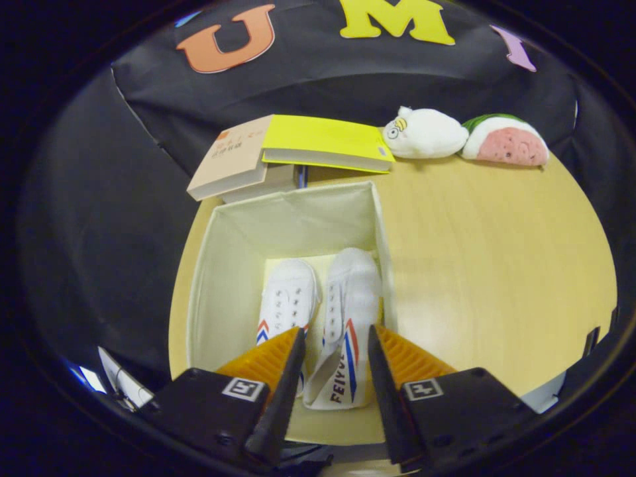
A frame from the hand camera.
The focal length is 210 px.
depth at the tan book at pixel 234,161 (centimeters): 35
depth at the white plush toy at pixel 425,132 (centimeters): 34
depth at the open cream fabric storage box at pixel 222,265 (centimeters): 23
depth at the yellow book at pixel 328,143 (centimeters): 37
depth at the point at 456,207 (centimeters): 34
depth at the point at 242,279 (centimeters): 27
